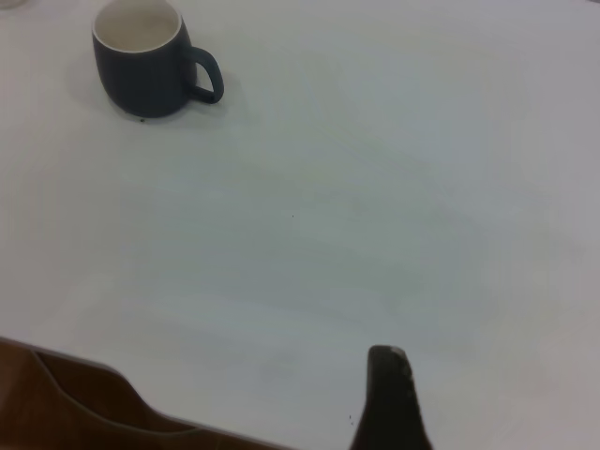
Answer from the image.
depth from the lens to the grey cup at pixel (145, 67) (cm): 51.2
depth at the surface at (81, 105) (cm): 58.0
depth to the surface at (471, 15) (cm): 66.6
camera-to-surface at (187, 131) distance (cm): 57.0
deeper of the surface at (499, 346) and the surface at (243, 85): surface at (243, 85)
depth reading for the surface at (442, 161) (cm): 56.4
